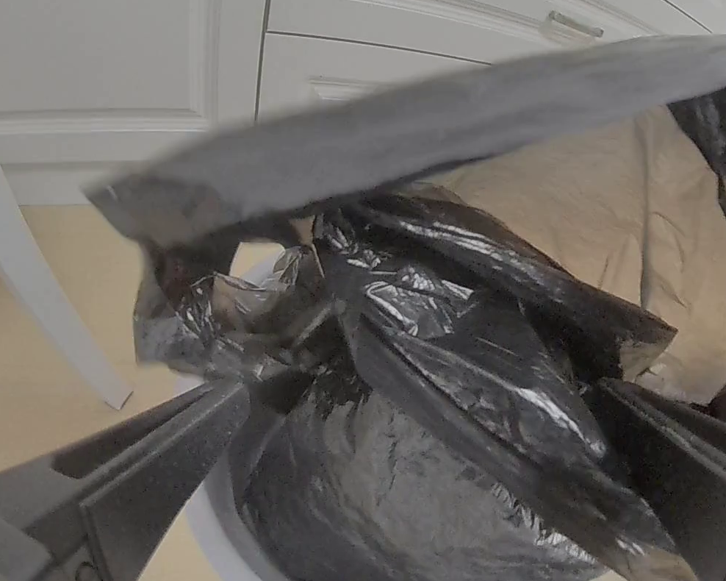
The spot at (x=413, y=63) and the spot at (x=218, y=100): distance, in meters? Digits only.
0.24

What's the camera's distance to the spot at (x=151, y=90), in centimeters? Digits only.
36

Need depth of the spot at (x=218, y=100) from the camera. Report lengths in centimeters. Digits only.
39

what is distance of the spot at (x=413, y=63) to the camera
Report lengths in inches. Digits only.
16

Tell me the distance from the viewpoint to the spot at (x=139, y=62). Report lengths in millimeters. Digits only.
329

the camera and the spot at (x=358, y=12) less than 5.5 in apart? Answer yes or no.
no

